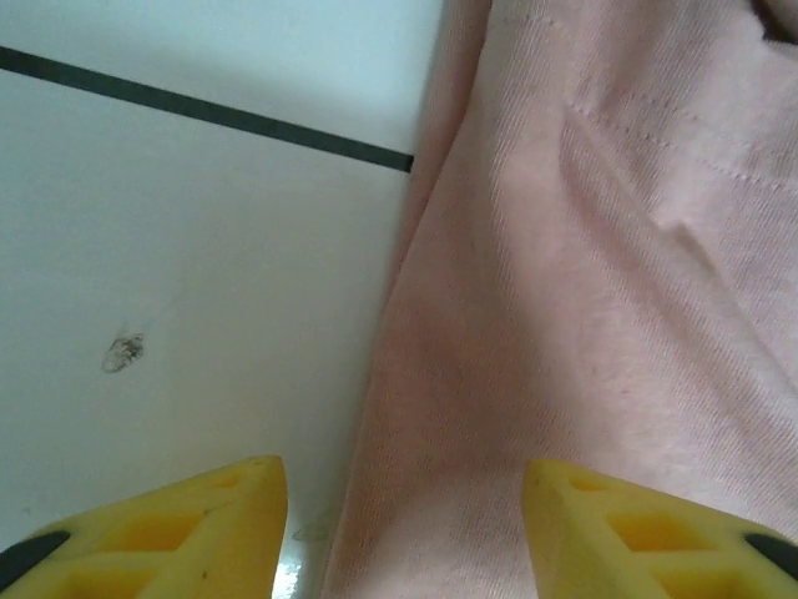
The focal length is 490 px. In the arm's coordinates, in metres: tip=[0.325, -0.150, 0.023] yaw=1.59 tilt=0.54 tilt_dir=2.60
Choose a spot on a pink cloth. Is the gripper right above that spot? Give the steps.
Pink cloth: at (599, 250)
Spot straight below the gripper: (386, 462)
Error right in the picture ≈ 0.052 m
Error up in the picture ≈ 0.046 m
Picture right, in the arm's axes = (cos(yaw), sin(yaw)) = (cos(1.59), sin(1.59)) = (-0.019, 1.000)
Picture up, in the arm's axes = (-sin(yaw), cos(yaw)) = (-1.000, -0.019)
Move = error right * picture right + error up * picture up = 0.052 * (-0.019, 1.000) + 0.046 * (-1.000, -0.019) = (-0.047, 0.051) m
New position = tip + move = (0.325, -0.150) + (-0.047, 0.051) = (0.278, -0.099) m
Distance to move = sqrt((-0.047)^2 + 0.051^2) = 0.069 m
Lined up (within 0.02 m)? 0.069 >= 0.02, so no
